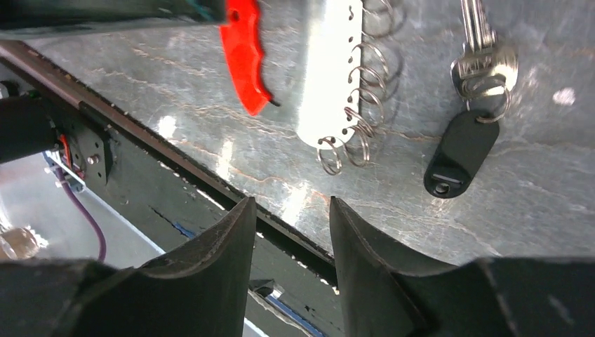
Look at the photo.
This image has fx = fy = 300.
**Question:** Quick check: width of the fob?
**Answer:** 2.2 centimeters

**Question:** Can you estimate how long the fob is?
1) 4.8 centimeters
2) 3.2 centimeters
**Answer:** 1) 4.8 centimeters

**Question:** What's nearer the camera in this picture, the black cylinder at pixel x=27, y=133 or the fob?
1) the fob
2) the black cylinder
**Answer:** 1) the fob

